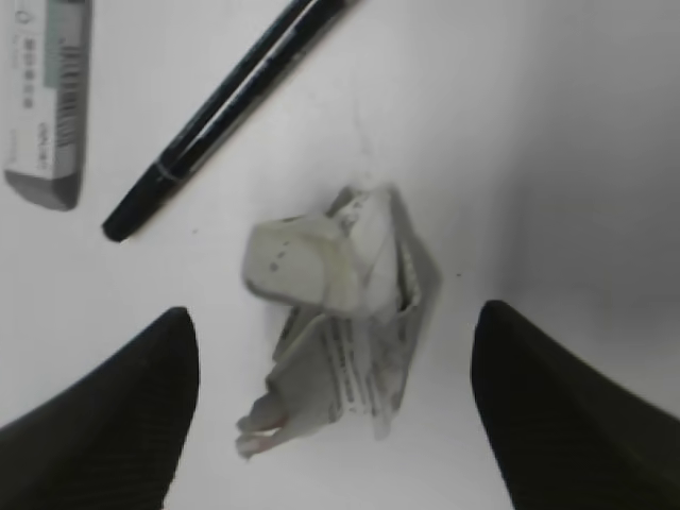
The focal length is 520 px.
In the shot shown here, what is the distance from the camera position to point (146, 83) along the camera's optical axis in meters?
0.139

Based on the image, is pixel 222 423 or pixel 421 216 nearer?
pixel 421 216

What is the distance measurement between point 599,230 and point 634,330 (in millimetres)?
31

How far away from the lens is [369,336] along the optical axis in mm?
126

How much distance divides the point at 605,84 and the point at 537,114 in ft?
0.053

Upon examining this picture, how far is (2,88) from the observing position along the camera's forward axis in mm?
144

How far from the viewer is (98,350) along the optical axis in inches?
6.59

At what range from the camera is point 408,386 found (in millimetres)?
157

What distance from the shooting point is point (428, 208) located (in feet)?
0.456

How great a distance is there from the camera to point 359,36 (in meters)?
0.128

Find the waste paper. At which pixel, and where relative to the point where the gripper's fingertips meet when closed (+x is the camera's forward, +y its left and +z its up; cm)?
[340,320], offset (0.4, -0.1, 0.5)

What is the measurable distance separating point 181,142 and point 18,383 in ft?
0.350

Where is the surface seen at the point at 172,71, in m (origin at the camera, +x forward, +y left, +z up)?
(0.137, 0.044, 0.043)

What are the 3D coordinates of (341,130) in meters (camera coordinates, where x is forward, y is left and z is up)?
(0.136, 0.000, 0.027)

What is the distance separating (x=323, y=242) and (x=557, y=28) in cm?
7.4

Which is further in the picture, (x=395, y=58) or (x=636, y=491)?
(x=395, y=58)

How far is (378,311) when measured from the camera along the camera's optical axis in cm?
12.2

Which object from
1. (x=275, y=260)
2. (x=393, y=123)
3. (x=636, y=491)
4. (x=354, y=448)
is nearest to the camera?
(x=636, y=491)
